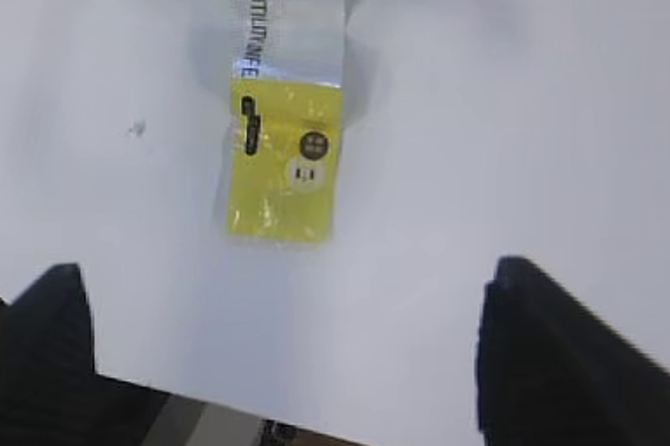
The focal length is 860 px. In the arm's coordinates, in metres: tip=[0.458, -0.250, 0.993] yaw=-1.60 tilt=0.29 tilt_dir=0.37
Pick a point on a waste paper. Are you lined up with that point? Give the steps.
Waste paper: pixel (289, 77)
Spot straight below the gripper: (330, 94)
Gap right in the image ~ -0.014 m
Gap up in the image ~ 0.006 m
Image right, in the arm's axes = (cos(yaw), sin(yaw)) = (cos(-1.60), sin(-1.60)) = (-0.029, -1.000)
Image up, in the arm's axes = (-sin(yaw), cos(yaw)) = (1.000, -0.029)
Move = gap right * image right + gap up * image up = -0.014 * (-0.029, -1.000) + 0.006 * (1.000, -0.029) = (0.006, 0.014) m
Goal = tip + move = (0.458, -0.250) + (0.006, 0.014) = (0.464, -0.236) m
Length of the move = sqrt(0.006**2 + 0.014**2) = 0.015 m
Lined up (within 0.02 m)? 0.015 < 0.02, so yes
